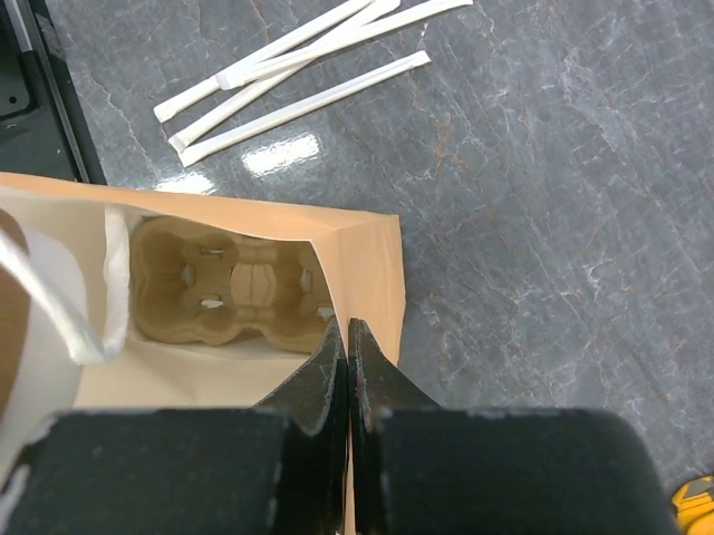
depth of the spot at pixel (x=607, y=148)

Roughly 15.8 in

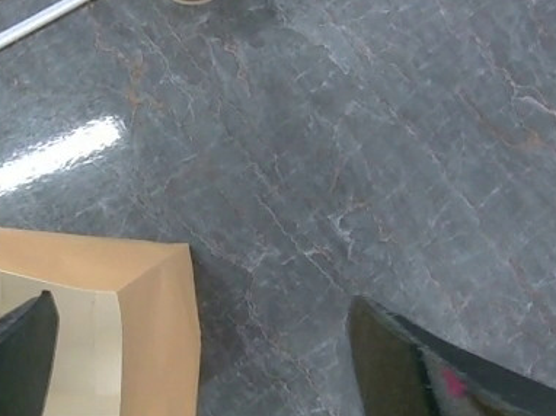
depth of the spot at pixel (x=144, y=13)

Roughly 16.9 in

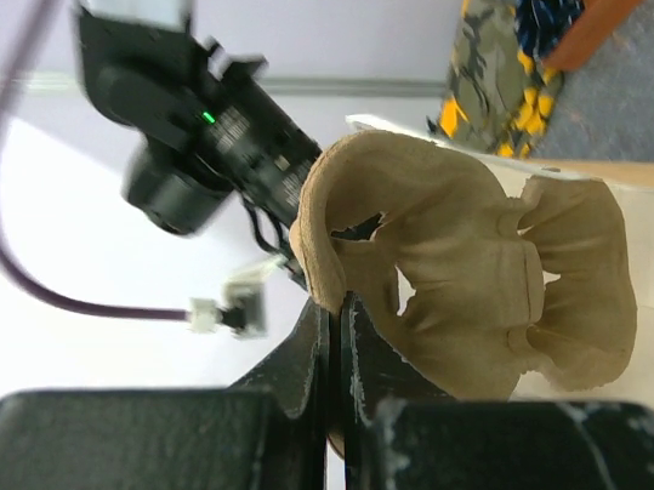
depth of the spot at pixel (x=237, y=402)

Roughly 1.3 in

